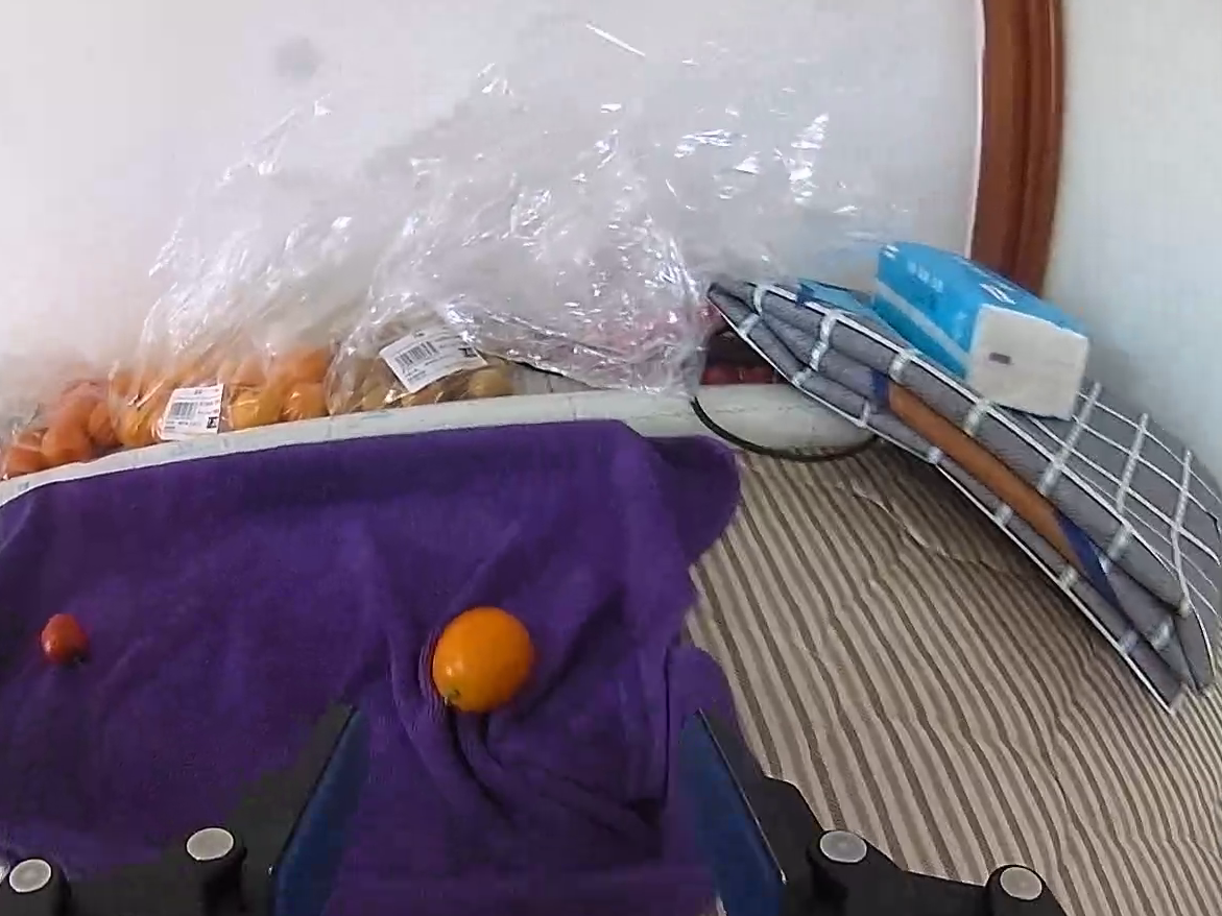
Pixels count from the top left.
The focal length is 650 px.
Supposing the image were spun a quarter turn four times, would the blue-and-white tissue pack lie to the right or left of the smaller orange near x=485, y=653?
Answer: right
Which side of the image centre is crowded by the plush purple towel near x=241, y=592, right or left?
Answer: left
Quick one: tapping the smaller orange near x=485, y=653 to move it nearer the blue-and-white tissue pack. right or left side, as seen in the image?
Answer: left
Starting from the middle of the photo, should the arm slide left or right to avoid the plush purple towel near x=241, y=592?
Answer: right
